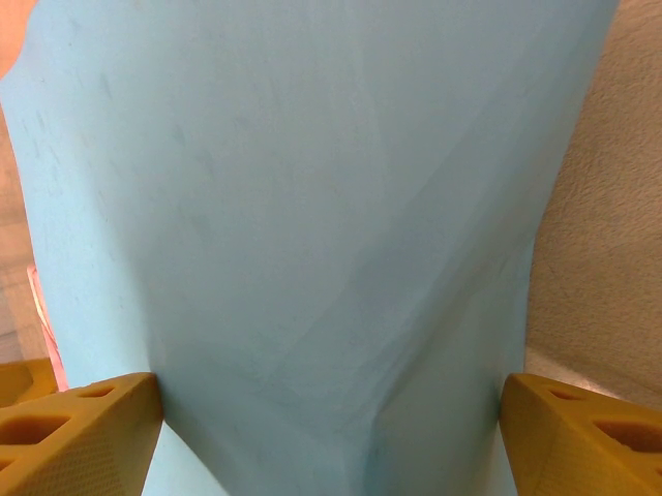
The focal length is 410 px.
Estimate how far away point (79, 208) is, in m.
0.10
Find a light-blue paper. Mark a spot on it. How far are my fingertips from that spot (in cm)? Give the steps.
Where the fingertips would meet: at (331, 392), depth ≈ 9.4 cm
Light-blue paper: at (229, 176), depth ≈ 8.1 cm
Forward = object depth - fingertip depth = 8.1 - 9.4 = -1.3 cm
Right of the fingertips ≈ -2.0 cm
Down from the fingertips ≈ -4.8 cm
Total distance = sqrt(forward^2 + right^2 + down^2) = sqrt((-1.3)^2 + (-2.0)^2 + (-4.8)^2) = 5.4 cm
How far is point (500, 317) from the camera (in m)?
0.09
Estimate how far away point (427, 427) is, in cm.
8.2
